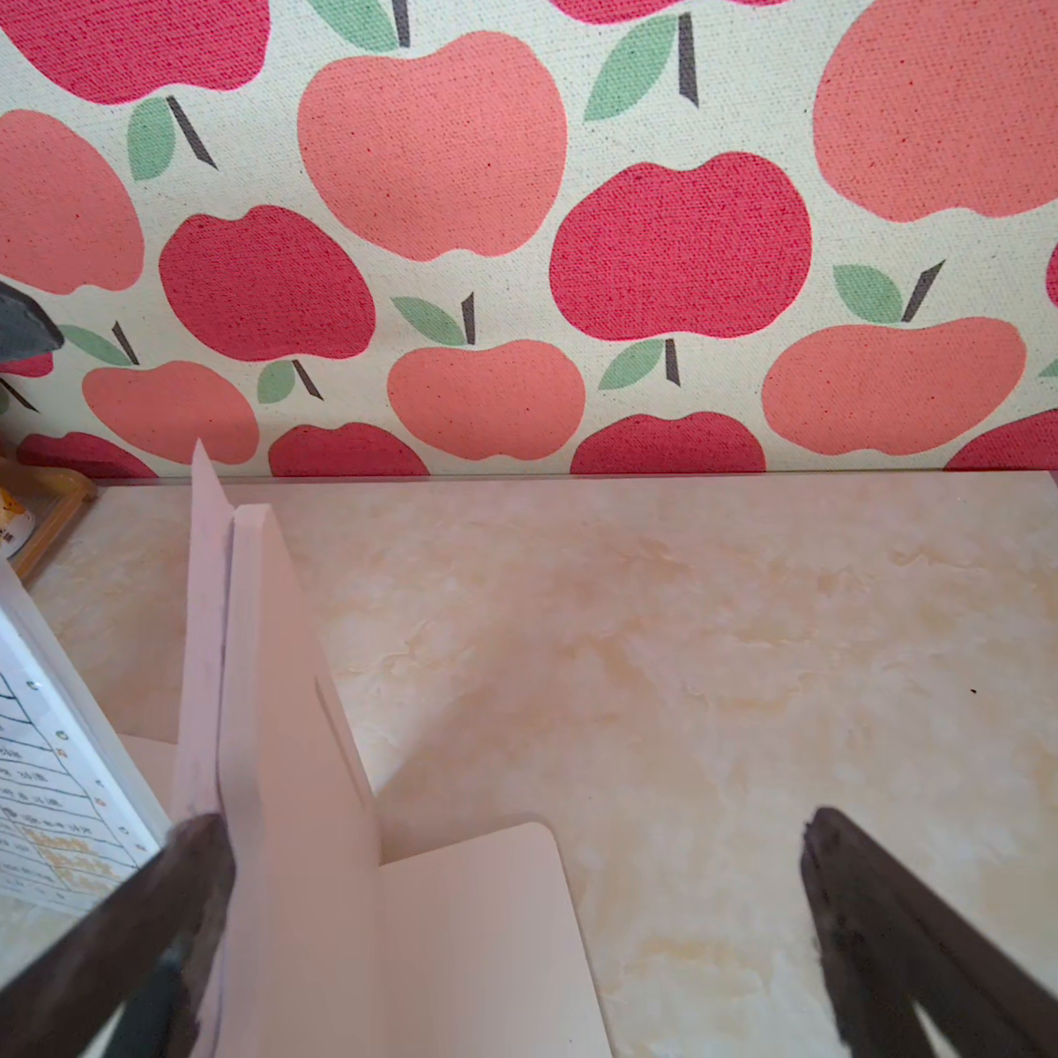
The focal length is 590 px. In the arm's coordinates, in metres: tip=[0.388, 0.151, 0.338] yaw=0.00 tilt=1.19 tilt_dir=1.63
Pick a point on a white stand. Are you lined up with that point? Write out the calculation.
White stand: at (456, 920)
Going straight down, the gripper lands at: (600, 1011)
Error right in the image: about -0.085 m
Error up in the image: about 0.042 m
Image right, in the arm's axes = (cos(yaw), sin(yaw)) = (cos(0.00), sin(0.00)) = (1.000, 0.000)
Image up, in the arm's axes = (-sin(yaw), cos(yaw)) = (0.000, 1.000)
Move = error right * image right + error up * image up = -0.085 * (1.000, 0.000) + 0.042 * (0.000, 1.000) = (-0.085, 0.042) m
Goal = tip + move = (0.388, 0.151) + (-0.085, 0.042) = (0.303, 0.193) m
Length of the move = sqrt((-0.085)^2 + 0.042^2) = 0.095 m
Lined up (within 0.02 m)? 0.095 >= 0.02, so no
